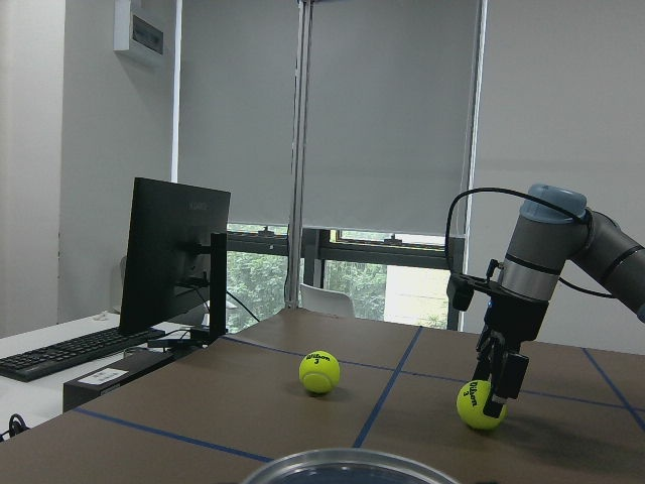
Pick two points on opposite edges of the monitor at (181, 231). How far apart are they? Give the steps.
Actual size ≈ 31.1 cm
Edges: (173, 316), (186, 185)
Size in the image = √((186 - 173)² + (316 - 185)²) = 132 px
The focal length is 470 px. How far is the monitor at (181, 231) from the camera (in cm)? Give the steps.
Depth = focal length · actual size / size in the image = 470 · 31.1 / 132 = 110.7 cm
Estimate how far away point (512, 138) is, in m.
2.267
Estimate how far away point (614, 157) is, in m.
2.143
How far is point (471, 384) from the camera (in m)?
0.694
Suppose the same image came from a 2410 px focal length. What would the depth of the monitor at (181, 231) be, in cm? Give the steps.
Depth = focal length · actual size / size in the image = 2410 · 31.1 / 132 = 567.8 cm
